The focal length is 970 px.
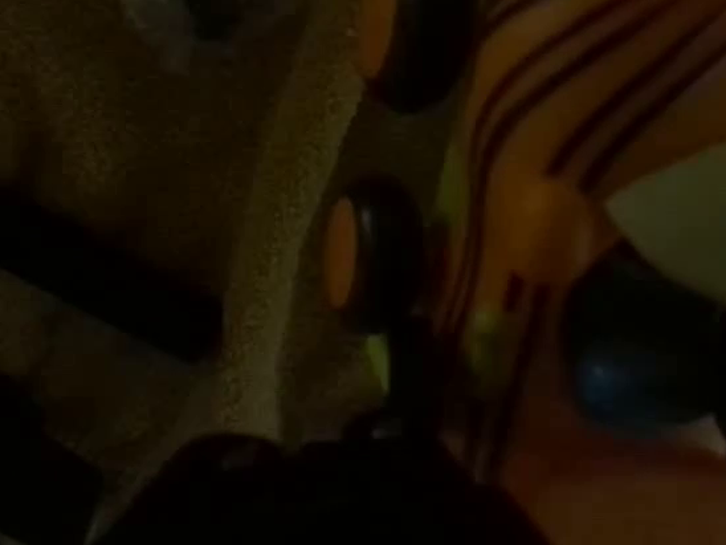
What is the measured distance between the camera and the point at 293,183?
0.317 metres

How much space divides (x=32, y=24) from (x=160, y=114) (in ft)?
0.153

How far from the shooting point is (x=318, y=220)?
0.335 metres

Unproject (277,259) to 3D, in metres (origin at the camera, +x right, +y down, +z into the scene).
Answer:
(-0.029, -0.005, 0.333)

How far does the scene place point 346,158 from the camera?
0.326m

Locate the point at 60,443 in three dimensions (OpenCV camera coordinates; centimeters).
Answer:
(-11.7, 6.6, 38.6)

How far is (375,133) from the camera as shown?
320 millimetres

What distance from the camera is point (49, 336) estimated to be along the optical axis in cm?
37.4

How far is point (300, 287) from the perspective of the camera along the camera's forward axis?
351mm

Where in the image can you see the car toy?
(680, 92)

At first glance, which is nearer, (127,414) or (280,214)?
(280,214)

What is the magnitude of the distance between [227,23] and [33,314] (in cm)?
14.1

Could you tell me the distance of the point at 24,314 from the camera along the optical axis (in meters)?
0.369

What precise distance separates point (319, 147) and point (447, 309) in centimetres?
15.3

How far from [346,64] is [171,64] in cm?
5.7

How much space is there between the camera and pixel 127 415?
38.6 centimetres
